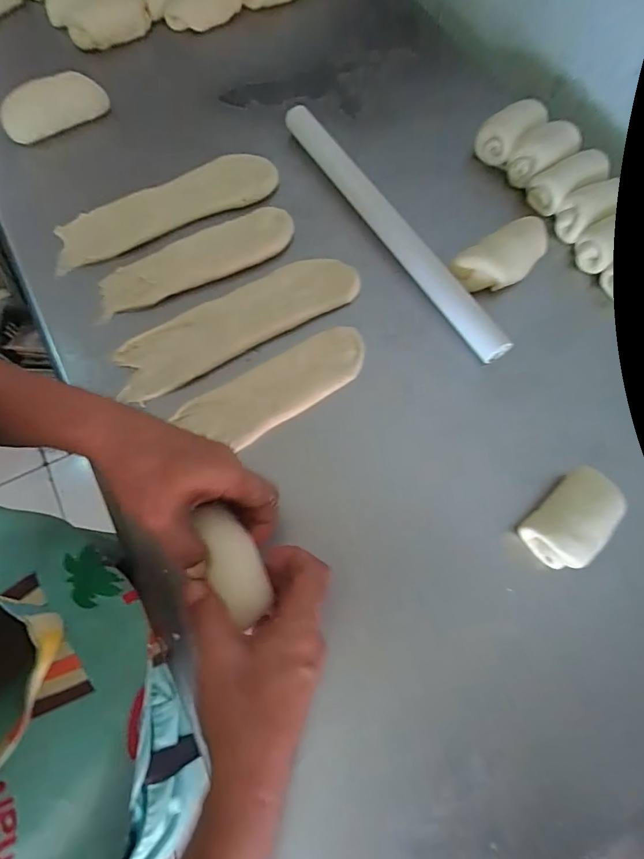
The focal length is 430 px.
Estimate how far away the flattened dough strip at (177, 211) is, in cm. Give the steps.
Edge pixels: (58, 255), (277, 170)
Real size ≈ 28.7 cm
Size in the image = √((277 - 58)² + (255 - 170)²) = 235 px
Distance = focal length × real size / size in the image = 430 × 28.7 / 235 = 52.5 cm
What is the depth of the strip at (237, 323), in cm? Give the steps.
Edge pixels: (121, 392), (358, 273)
Real size ≈ 28.8 cm
Size in the image = √((358 - 121)² + (392 - 273)²) = 265 px
Distance = focal length × real size / size in the image = 430 × 28.8 / 265 = 46.7 cm
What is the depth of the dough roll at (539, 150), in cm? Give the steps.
Edge pixels: (506, 178), (577, 128)
Real size ≈ 11.1 cm
Size in the image = √((577 - 506)² + (178 - 128)²) = 87 px
Distance = focal length × real size / size in the image = 430 × 11.1 / 87 = 54.9 cm
